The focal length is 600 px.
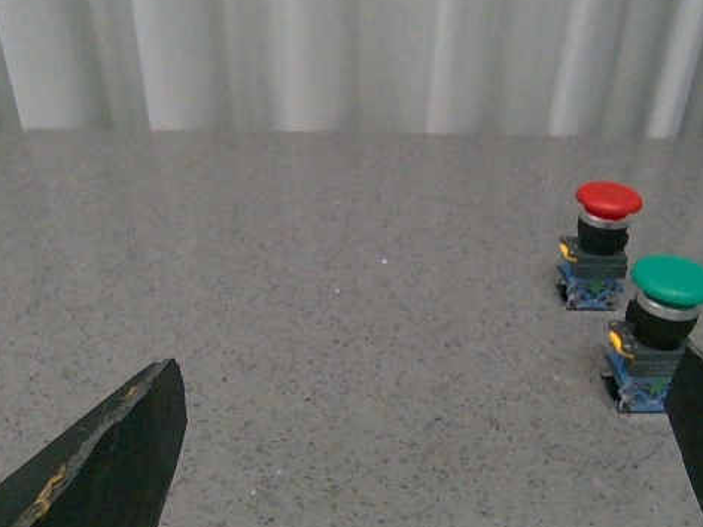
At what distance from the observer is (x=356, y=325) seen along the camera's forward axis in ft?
1.204

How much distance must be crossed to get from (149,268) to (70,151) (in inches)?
11.65

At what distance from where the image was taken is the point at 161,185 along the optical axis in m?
0.555

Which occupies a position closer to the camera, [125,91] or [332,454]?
[332,454]

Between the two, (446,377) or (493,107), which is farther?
(493,107)

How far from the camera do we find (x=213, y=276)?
1.364ft

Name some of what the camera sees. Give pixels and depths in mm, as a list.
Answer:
- red-capped button (600, 244): 357 mm
- green-capped button (660, 331): 277 mm

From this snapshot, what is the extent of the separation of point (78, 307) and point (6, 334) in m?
0.043

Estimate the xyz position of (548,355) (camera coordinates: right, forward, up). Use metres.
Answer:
(0.114, 0.341, -0.053)

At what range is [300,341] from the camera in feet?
1.156

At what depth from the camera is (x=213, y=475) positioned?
0.883 ft

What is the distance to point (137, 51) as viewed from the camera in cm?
64.9

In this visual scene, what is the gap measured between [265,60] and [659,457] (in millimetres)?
559

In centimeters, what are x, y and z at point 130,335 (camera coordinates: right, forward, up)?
(-13.2, 35.9, -4.3)

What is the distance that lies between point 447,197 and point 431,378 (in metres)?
0.244

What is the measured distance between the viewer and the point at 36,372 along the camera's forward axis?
330 mm

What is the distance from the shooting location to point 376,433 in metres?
0.290

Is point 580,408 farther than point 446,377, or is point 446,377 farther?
point 446,377
